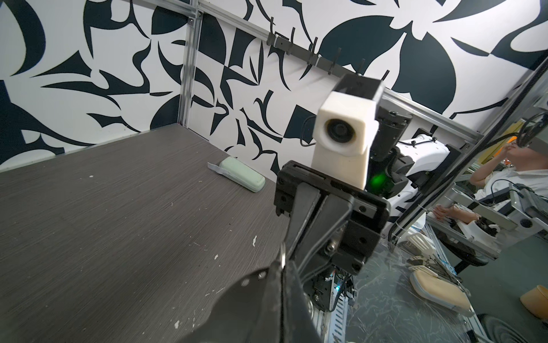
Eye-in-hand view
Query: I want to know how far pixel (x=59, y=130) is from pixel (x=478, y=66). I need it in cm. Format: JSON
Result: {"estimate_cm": 115.2}
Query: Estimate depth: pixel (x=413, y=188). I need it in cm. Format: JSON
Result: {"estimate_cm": 45.0}
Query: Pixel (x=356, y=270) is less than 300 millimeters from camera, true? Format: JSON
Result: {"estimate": true}
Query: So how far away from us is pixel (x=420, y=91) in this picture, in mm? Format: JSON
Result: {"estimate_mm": 581}
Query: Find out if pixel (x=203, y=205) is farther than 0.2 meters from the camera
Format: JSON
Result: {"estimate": true}
